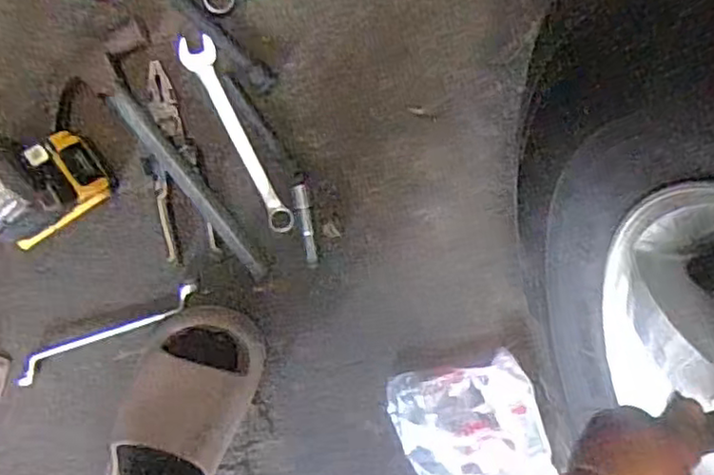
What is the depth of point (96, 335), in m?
0.685
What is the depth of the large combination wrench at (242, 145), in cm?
68.1
